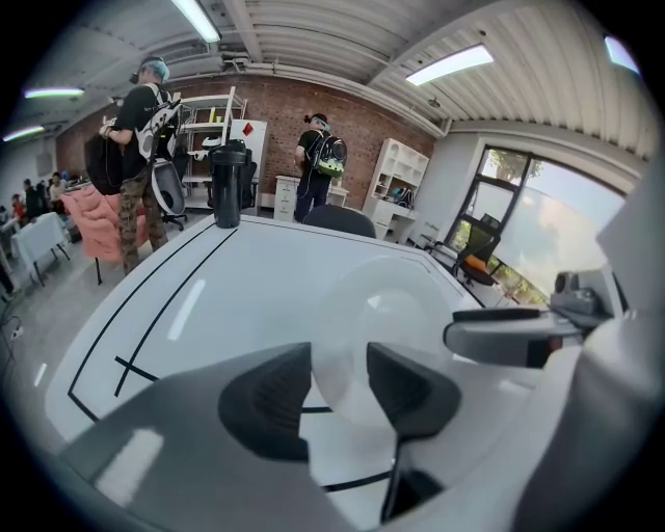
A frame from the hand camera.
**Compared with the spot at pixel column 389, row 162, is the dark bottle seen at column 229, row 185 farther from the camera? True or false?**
false

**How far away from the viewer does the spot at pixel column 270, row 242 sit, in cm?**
36 centimetres

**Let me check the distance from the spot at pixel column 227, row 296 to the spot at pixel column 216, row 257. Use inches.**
5 inches

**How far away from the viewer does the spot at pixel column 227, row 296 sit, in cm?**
20 centimetres

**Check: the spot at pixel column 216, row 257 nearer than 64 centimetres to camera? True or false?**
true

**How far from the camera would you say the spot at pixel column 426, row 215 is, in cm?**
303 centimetres

